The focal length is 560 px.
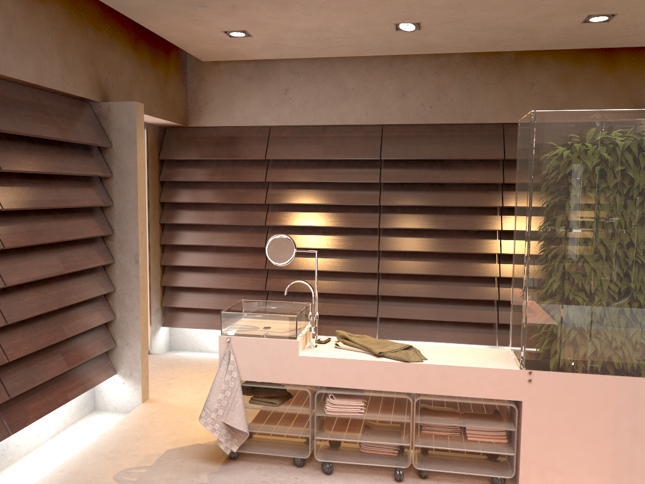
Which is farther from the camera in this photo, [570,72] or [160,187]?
[160,187]

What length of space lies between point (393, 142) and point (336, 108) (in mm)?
564

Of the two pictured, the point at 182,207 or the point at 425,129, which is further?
the point at 182,207

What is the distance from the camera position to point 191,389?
405cm

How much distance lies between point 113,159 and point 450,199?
8.47 ft

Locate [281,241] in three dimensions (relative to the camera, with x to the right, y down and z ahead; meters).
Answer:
(-0.23, 0.00, 3.17)

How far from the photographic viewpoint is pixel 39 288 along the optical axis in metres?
3.08

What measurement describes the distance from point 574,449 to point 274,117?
339cm

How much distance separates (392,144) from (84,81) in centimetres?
237

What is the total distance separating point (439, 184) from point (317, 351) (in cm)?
224

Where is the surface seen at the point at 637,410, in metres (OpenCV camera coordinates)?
(1.44, 0.77, 2.55)

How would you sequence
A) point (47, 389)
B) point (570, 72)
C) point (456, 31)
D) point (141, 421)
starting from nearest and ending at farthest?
1. point (47, 389)
2. point (141, 421)
3. point (456, 31)
4. point (570, 72)

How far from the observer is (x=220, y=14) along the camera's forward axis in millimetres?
3385

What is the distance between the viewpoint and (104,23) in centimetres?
366

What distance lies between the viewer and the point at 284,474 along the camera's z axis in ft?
9.34

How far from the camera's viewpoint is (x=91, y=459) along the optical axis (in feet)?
9.77

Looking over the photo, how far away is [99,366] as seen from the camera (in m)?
3.65

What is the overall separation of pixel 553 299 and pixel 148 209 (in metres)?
3.44

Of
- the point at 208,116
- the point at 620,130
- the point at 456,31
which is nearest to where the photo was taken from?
the point at 620,130

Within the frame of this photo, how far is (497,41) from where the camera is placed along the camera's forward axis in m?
3.94

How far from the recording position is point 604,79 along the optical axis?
4317 millimetres

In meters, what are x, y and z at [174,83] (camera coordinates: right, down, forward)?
(-1.24, -1.32, 4.67)

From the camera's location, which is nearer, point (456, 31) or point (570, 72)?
point (456, 31)
